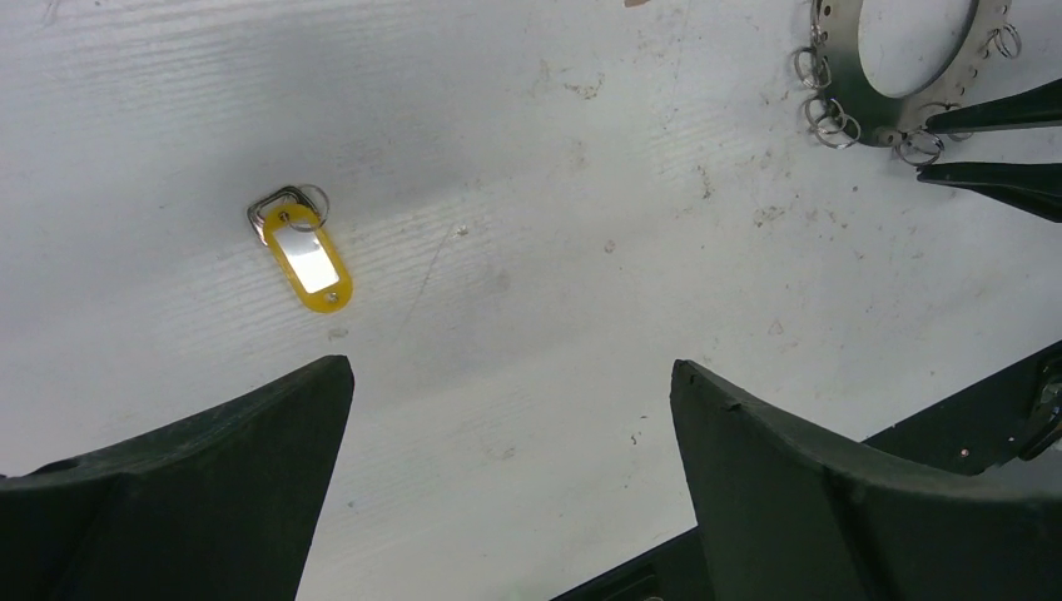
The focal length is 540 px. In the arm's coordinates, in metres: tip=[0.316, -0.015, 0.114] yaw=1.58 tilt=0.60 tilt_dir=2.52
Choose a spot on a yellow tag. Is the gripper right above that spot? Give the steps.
Yellow tag: at (293, 234)
Spot straight below the gripper: (429, 255)
Offset right in the image ≈ -0.054 m
Offset up in the image ≈ 0.016 m
Image right, in the arm's axes = (cos(yaw), sin(yaw)) = (cos(1.58), sin(1.58)) = (-0.009, 1.000)
Image up, in the arm's axes = (-sin(yaw), cos(yaw)) = (-1.000, -0.009)
Move = offset right × image right + offset up × image up = -0.054 × (-0.009, 1.000) + 0.016 × (-1.000, -0.009) = (-0.016, -0.054) m
Target = tip + move = (0.316, -0.015) + (-0.016, -0.054) = (0.300, -0.069) m
Distance to move = √((-0.016)² + (-0.054)²) = 0.056 m
Lined up (within 0.02 m)? 0.056 ≥ 0.02, so no
